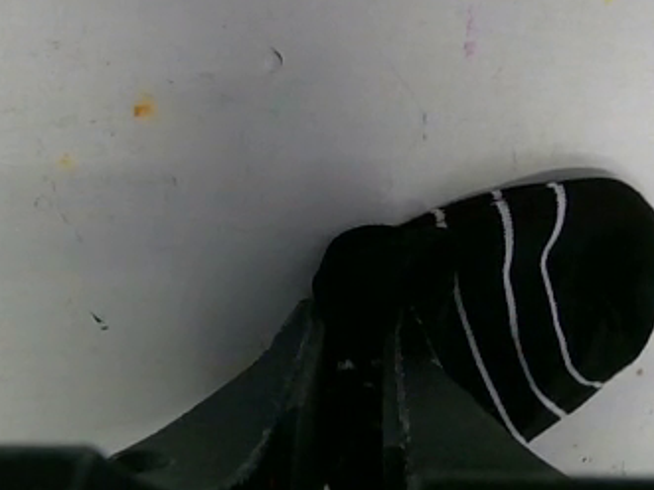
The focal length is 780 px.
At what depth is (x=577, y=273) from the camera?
16.5 centimetres

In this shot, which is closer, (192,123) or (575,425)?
(192,123)

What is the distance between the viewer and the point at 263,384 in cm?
10.1

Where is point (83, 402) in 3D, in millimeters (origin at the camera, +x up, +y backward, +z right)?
(-28, -142, -43)

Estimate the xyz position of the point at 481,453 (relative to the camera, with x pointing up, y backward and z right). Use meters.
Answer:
(-0.021, -0.078, 0.016)

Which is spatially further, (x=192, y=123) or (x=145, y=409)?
(x=145, y=409)

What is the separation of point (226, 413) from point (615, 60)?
109 mm

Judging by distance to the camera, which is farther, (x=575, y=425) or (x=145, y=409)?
(x=575, y=425)

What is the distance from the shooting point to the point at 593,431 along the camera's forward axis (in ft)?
0.72

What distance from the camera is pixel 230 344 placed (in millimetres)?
149

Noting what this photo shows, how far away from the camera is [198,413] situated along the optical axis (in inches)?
3.62

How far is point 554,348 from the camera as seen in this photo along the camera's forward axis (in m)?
0.17

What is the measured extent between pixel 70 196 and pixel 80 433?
0.158ft

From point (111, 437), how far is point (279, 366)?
0.06 m

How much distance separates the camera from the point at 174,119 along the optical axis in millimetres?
122

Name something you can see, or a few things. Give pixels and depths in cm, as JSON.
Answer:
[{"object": "striped sock", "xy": [554, 293], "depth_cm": 16.4}]

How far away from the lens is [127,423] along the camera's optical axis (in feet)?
0.49
